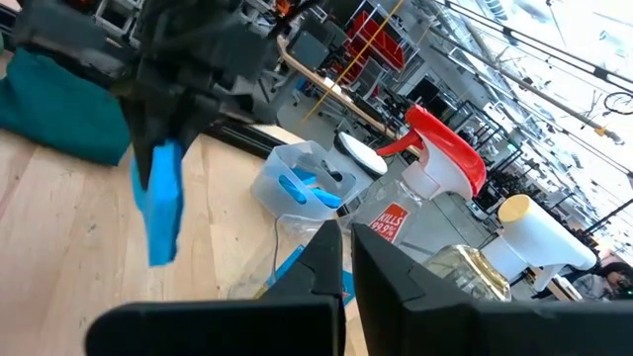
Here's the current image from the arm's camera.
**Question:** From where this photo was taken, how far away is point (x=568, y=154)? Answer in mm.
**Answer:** 4675 mm or so.

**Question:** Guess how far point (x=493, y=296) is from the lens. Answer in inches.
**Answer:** That's 10.6 in.

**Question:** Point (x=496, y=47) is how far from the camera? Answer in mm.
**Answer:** About 4953 mm.

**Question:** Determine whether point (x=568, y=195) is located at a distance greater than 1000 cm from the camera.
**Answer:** no

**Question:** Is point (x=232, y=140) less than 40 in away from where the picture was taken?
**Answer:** yes

